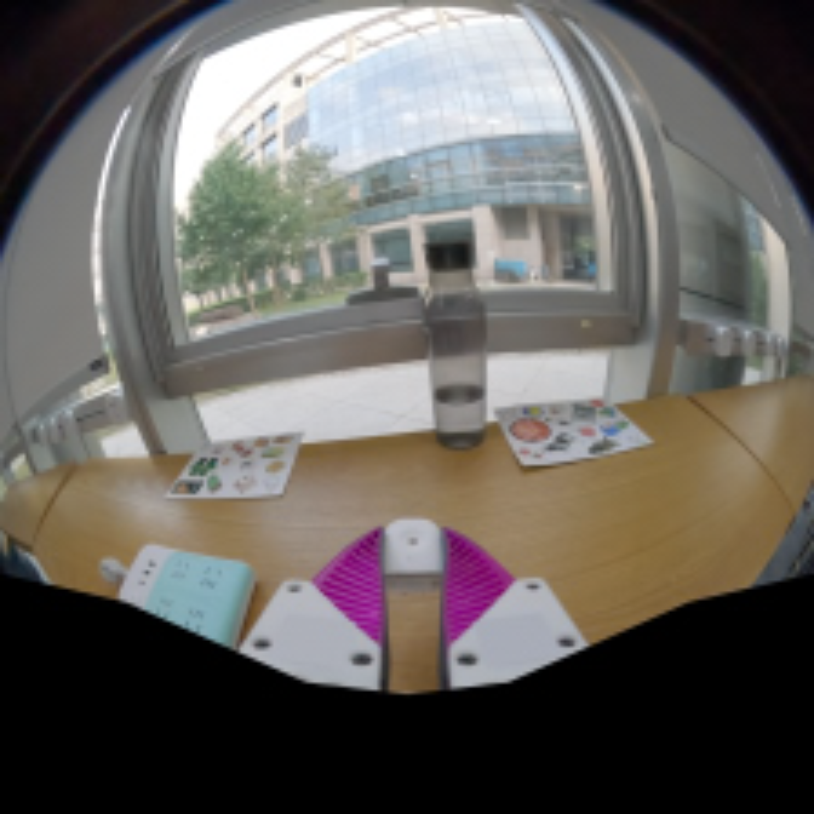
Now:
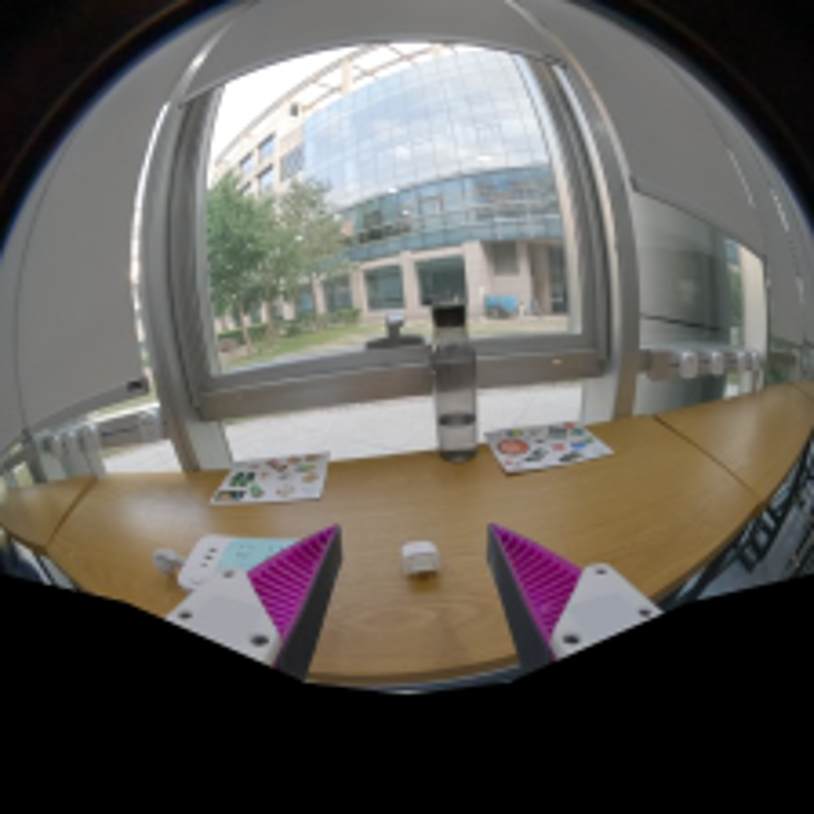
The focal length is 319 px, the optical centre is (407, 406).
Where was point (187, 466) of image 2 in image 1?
[153, 450]
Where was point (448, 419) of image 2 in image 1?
[448, 393]
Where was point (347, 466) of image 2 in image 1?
[320, 452]
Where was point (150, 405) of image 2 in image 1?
[114, 384]
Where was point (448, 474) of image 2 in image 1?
[447, 466]
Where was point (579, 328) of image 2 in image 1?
[610, 288]
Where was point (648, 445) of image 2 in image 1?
[689, 434]
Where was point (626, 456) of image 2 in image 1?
[667, 446]
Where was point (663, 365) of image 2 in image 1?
[698, 338]
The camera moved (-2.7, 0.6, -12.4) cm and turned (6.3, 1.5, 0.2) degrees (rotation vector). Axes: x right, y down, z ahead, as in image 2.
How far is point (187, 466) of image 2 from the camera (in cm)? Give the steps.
Match in image 1: (153, 450)
Lens distortion: too large to triangulate
Estimated depth ≈ 56.4 cm
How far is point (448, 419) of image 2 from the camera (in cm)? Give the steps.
Match in image 1: (448, 393)
Lens distortion: small
With the camera's turn undone = (448, 393) rotated by (-6.3, -1.5, -0.2) degrees = (440, 428)
Shift in y = 428 - 419 = 9 px, too small to triangulate
Estimated depth ≈ 50.7 cm
